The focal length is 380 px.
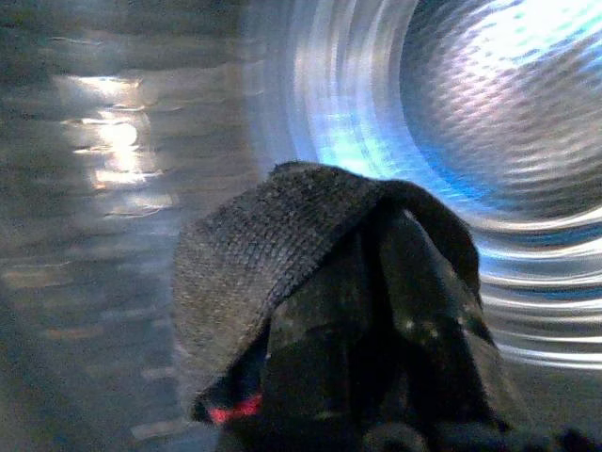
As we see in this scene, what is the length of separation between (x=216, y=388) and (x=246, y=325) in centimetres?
2.3

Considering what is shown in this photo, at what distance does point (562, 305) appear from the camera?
1.378 ft

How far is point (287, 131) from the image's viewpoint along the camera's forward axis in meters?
0.521

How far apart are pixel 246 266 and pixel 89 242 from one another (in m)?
0.381

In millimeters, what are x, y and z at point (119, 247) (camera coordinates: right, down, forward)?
(-192, 27, 400)

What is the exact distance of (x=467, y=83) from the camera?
17.63 inches

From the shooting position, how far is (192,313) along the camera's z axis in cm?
8.6

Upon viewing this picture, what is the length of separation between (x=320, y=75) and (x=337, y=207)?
0.471 meters

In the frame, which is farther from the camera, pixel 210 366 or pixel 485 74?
pixel 485 74

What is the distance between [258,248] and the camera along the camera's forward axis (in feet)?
0.227

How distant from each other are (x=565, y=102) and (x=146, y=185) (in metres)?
0.462

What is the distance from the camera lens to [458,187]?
1.620 ft

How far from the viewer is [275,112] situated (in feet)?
1.673

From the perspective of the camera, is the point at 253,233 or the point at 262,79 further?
the point at 262,79

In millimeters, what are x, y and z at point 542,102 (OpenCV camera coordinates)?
(261, -129, 410)

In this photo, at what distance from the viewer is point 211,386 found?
0.266 ft
